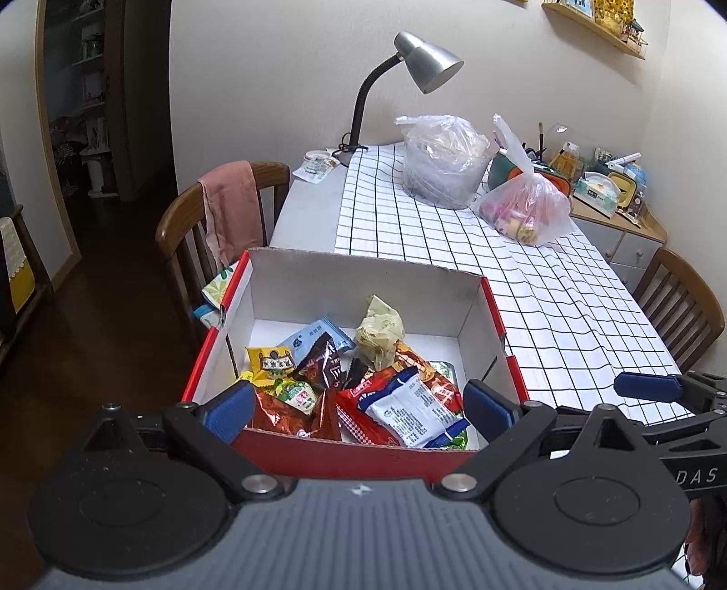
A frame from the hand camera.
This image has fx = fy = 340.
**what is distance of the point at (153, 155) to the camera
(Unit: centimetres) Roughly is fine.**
It's 225 cm away.

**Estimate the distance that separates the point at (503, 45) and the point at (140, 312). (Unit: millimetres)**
The distance is about 1829 mm.

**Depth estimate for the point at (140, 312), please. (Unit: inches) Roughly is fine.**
About 54 in from the camera.

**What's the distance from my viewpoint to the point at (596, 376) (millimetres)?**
Around 422 mm.

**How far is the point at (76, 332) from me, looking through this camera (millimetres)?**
It's 1194 mm away.

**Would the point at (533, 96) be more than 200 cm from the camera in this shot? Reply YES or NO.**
NO

